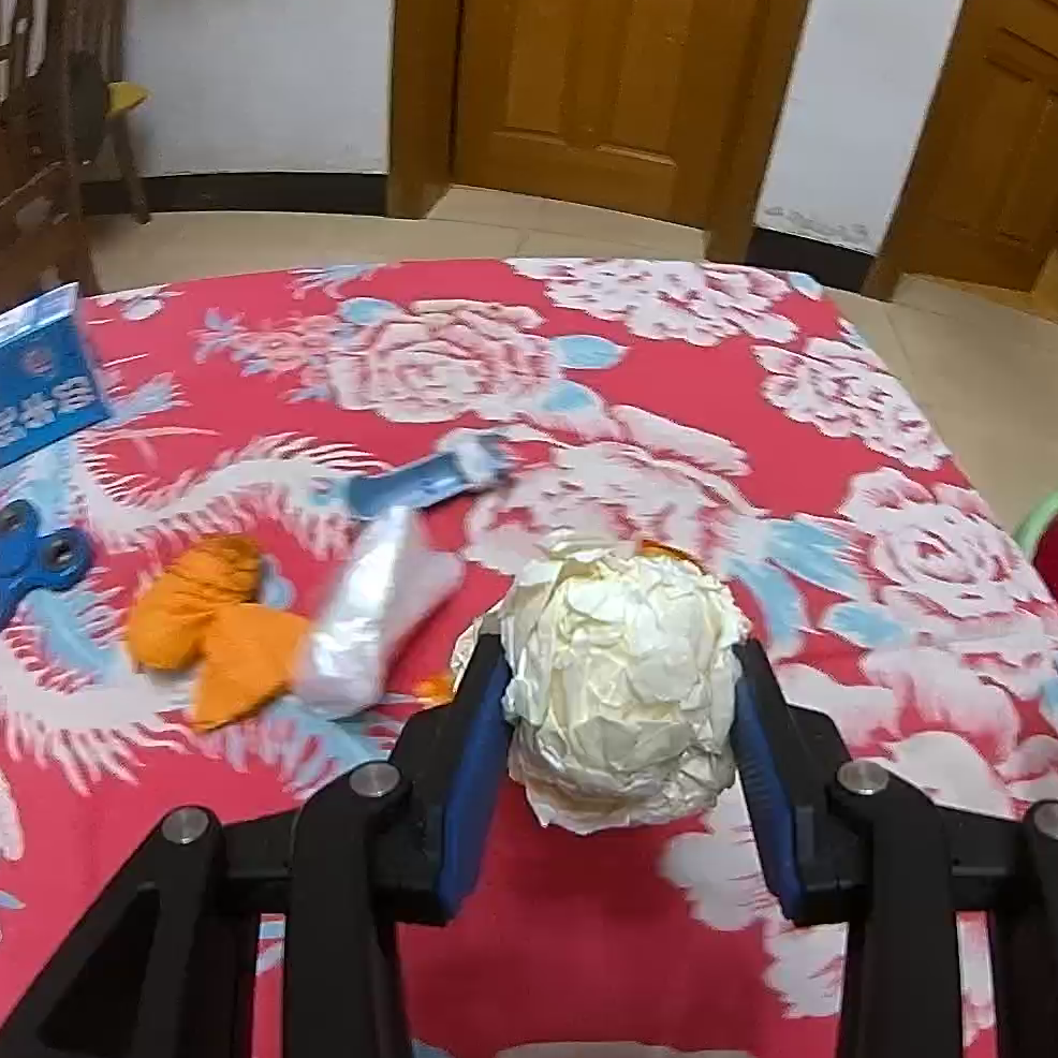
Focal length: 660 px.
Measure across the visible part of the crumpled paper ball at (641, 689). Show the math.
Physical size ≈ 3.6 cm
Endpoints: (511, 678), (735, 697)
Size in the image = √((735 − 511)² + (697 − 678)²) = 225 px
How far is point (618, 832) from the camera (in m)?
0.176
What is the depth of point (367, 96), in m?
1.404
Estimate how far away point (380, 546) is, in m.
0.198
